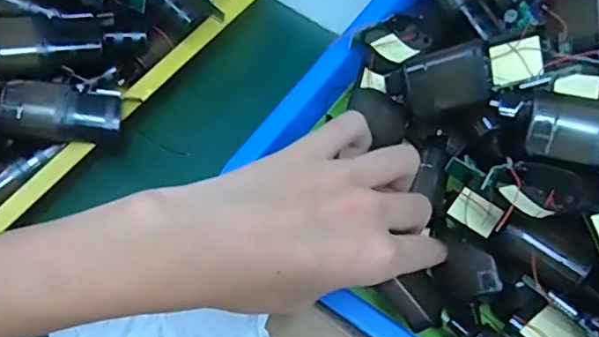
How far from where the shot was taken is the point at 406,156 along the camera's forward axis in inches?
11.16

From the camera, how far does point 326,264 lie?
0.244 m

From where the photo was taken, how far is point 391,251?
0.250 meters

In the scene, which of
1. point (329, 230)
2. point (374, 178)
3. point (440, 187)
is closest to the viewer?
point (329, 230)

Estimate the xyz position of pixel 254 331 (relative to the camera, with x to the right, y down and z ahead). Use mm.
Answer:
(-28, 96, 322)

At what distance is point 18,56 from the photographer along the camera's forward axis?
337 millimetres

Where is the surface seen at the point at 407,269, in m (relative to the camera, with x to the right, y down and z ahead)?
(0.051, 0.050, 0.277)

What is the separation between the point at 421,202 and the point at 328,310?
0.090m

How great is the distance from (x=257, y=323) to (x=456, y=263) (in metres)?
0.123

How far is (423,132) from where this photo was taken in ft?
1.253

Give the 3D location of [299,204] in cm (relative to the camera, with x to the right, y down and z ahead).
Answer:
(-0.1, 1.6, 24.7)

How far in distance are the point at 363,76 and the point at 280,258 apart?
174 mm

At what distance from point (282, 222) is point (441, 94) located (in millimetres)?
149

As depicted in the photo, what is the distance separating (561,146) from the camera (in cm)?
31.3

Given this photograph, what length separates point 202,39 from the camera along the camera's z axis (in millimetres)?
394

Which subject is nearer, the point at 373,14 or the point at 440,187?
the point at 440,187

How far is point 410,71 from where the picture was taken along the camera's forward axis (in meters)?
0.349

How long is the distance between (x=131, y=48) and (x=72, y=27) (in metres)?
0.044

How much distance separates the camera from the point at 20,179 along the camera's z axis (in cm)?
34.7

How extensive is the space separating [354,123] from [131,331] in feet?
0.575

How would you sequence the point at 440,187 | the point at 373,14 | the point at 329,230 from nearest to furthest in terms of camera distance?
the point at 329,230 → the point at 440,187 → the point at 373,14

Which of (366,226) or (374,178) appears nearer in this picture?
(366,226)

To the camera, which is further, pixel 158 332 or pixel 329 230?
pixel 158 332
